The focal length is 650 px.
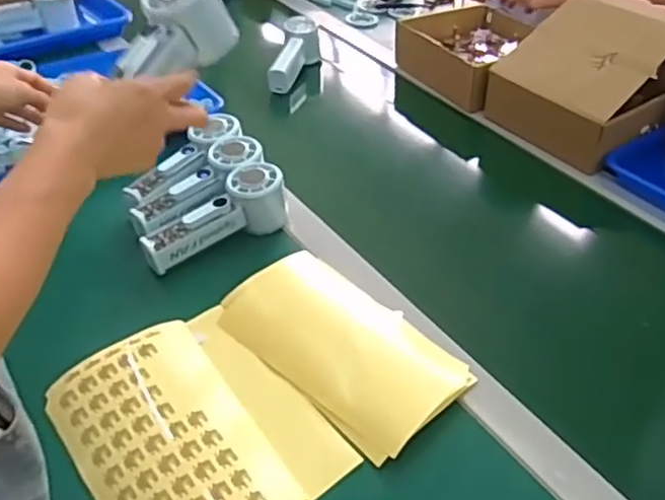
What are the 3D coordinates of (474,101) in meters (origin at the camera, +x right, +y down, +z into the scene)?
(0.202, -0.209, 0.891)

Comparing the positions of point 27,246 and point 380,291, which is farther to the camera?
point 380,291

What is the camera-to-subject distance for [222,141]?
2.464 feet

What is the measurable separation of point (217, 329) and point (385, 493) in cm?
21.7

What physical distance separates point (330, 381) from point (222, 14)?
0.323m

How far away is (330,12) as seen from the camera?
3.910 ft

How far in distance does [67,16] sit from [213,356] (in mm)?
732

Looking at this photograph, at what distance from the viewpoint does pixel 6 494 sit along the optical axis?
1.434ft

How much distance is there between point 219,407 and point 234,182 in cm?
24.5

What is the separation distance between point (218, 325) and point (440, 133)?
0.526 m

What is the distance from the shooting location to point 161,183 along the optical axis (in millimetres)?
729

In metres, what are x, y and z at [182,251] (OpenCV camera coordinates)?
(-0.143, -0.001, 0.681)

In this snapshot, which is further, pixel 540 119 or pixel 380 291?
pixel 540 119

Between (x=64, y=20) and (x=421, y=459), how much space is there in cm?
90.5

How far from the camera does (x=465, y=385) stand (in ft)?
1.802

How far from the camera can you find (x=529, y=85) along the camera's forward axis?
0.808 metres

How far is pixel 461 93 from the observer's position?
2.968ft

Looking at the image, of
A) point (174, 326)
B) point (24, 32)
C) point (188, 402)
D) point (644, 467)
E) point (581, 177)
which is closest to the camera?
point (188, 402)

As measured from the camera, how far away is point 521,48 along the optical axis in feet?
2.769

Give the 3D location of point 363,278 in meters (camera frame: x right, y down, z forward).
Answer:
(0.034, 0.027, 0.658)

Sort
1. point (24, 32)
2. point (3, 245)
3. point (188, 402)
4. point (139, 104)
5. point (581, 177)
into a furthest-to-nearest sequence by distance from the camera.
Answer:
point (24, 32) > point (581, 177) > point (188, 402) > point (139, 104) > point (3, 245)

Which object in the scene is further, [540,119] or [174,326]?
[540,119]

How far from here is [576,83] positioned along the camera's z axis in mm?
783
